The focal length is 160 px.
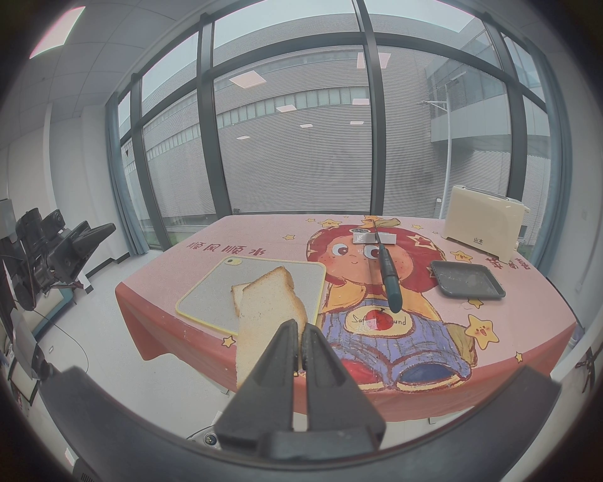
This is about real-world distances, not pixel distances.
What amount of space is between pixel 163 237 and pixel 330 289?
2816 mm

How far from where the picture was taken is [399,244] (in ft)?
1.292

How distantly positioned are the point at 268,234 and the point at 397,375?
47.8 cm

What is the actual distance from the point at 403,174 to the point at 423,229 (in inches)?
34.66

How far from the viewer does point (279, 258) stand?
0.385m

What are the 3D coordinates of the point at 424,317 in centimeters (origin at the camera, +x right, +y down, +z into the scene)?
(18.4, 11.5, 19.4)

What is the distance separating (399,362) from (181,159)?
2246 mm

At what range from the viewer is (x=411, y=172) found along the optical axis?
106.4cm

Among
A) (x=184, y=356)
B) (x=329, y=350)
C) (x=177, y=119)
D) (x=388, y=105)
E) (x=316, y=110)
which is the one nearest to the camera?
(x=329, y=350)

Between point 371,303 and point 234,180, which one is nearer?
point 371,303

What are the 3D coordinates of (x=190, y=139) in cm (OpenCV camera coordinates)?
(-112.5, -103.4, 129.7)

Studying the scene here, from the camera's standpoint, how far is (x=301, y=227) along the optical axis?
563 millimetres

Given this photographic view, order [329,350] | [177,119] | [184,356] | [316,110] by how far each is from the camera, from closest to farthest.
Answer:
[329,350] < [184,356] < [316,110] < [177,119]

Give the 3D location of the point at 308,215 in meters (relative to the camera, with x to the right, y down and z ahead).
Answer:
(0.029, -0.105, 0.673)

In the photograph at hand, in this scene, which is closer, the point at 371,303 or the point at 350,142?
the point at 371,303

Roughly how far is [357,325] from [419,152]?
1378 mm

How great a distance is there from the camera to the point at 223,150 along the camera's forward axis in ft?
4.599

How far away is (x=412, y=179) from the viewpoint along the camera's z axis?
1085 millimetres

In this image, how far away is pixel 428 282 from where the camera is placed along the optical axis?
25.7cm

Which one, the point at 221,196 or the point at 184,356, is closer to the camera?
the point at 184,356

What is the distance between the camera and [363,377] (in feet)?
0.464

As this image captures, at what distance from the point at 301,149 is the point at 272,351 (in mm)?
1440

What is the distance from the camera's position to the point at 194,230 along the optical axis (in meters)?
1.906
